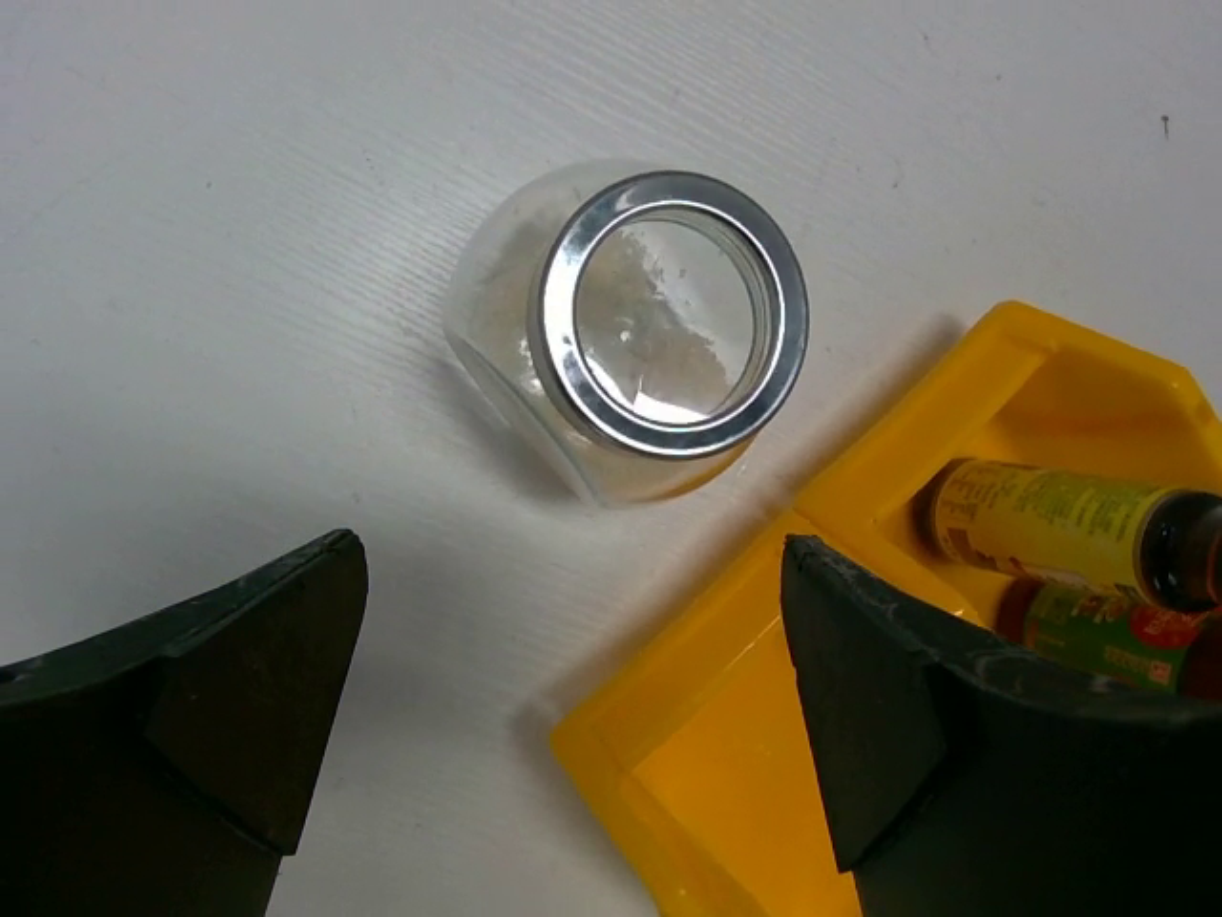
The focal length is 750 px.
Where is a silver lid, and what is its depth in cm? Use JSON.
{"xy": [690, 199], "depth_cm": 17.4}
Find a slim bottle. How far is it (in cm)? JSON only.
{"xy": [1131, 539], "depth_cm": 21.7}
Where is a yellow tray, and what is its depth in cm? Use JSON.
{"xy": [684, 755], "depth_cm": 29.3}
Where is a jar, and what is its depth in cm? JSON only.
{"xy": [625, 304], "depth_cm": 20.3}
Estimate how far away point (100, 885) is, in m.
0.074
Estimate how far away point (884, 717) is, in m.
0.096
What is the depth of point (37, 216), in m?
0.234
